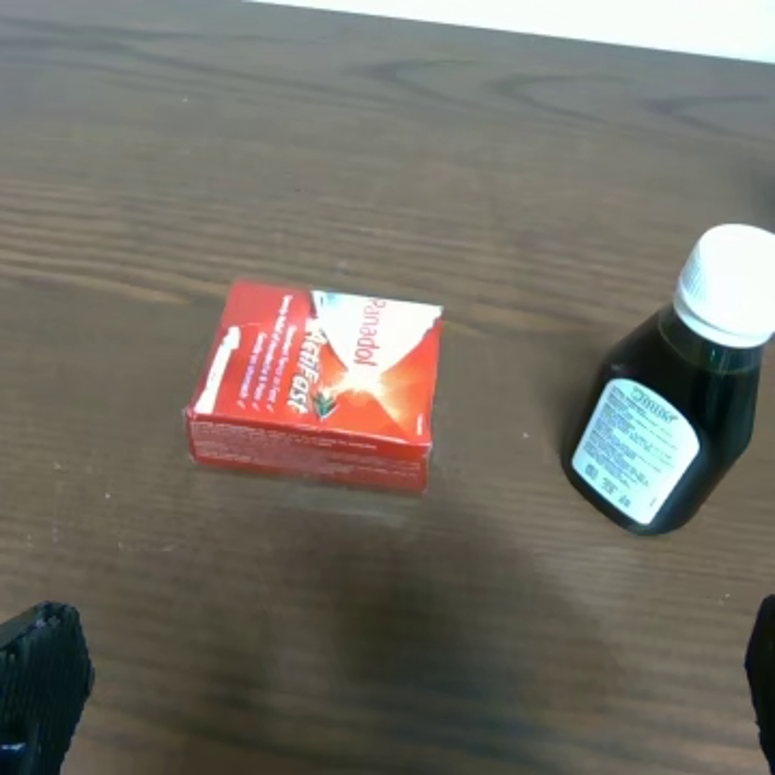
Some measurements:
(1) Which item needs a wide doorway for the arm to carry it through, the white cap seen at (743, 280) or the red box seen at (313, 405)?
Solution: the red box
(2) If the red box seen at (313, 405) were tagged 'small' and the white cap seen at (743, 280) tagged 'large', would the tags be wrong?
Solution: yes
